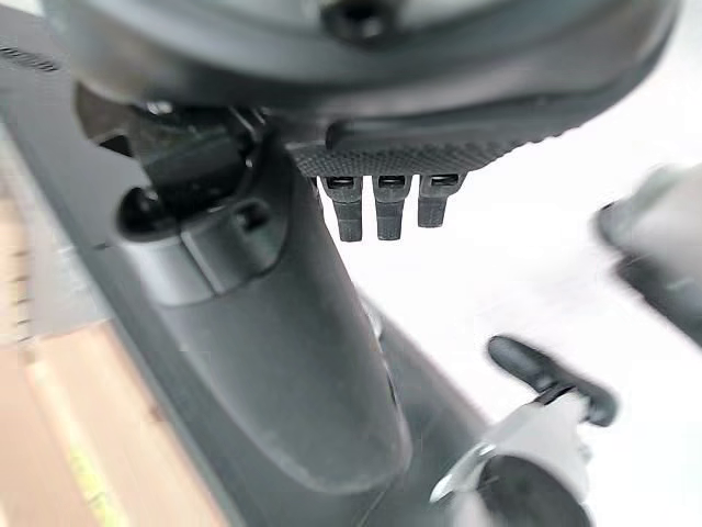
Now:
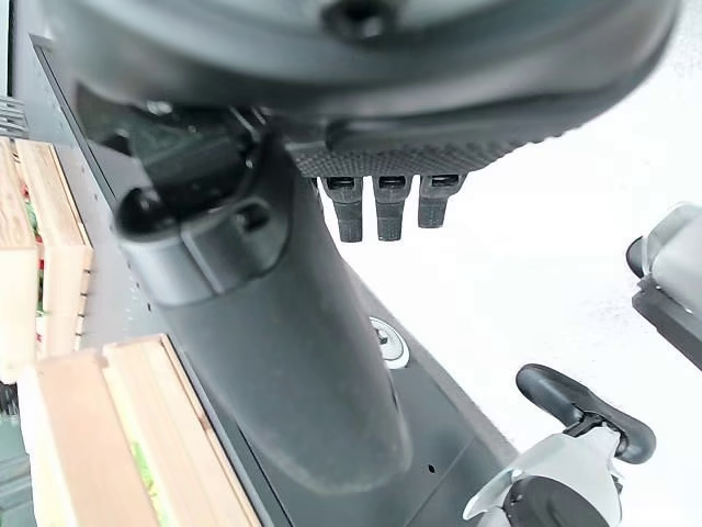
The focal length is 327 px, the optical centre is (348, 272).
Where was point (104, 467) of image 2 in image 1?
[39, 472]
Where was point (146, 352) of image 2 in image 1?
[82, 344]
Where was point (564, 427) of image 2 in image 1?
[535, 394]
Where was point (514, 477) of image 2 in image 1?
[487, 452]
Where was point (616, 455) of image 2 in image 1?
[585, 420]
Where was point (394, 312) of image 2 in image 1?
[364, 285]
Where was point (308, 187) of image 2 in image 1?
on the gripper
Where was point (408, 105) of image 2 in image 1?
on the gripper
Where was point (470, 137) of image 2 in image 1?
on the gripper
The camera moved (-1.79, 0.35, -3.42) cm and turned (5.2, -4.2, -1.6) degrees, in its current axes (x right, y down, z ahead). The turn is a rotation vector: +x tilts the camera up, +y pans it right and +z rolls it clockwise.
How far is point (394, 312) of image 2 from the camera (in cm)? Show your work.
In image 1: (364, 285)
Lens distortion: small
With the camera's turn undone = (364, 285) rotated by (-5.2, 4.2, 1.6) degrees = (388, 316)
Parallax in x = 388 - 394 = -6 px, too small to triangulate
Estimated depth ≈ 69.6 cm
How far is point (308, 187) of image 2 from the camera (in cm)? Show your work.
In image 1: it moves with the camera, so can't triangulate
Estimated depth ≈ 6.3 cm
